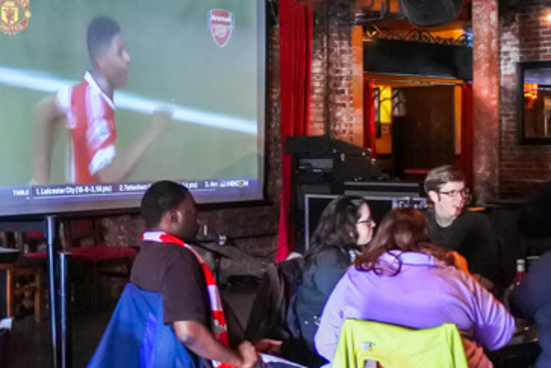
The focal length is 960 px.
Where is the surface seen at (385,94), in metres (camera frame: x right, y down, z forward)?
(1.59, -1.31, 14.49)

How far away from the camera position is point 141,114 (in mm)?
7777

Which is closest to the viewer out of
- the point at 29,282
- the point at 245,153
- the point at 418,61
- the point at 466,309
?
the point at 466,309

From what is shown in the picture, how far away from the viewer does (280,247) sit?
8.42 meters

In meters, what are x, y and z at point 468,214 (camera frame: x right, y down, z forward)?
(0.92, 0.14, 4.82)

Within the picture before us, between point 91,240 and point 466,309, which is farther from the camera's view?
point 91,240

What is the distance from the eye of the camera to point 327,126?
9.33 m

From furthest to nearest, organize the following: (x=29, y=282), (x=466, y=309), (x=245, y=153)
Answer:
(x=245, y=153), (x=29, y=282), (x=466, y=309)

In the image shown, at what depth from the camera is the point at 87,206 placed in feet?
24.2

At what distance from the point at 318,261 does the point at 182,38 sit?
4.70 metres

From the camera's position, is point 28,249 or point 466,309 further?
point 28,249

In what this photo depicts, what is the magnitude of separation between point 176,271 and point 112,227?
15.3 ft

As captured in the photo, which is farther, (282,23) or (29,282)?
(282,23)

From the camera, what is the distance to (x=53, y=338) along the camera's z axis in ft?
12.4

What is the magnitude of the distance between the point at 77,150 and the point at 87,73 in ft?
2.00

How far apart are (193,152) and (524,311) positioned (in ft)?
17.1

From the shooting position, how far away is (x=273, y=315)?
4.01 m

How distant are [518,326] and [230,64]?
5.11 meters

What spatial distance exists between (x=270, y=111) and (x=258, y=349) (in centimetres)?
535

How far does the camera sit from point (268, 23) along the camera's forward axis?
8.80 metres

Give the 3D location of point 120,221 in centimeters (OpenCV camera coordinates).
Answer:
(-125, 31, 771)

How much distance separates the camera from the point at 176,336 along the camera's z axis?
3.10 m

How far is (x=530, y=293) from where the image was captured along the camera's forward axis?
126 inches
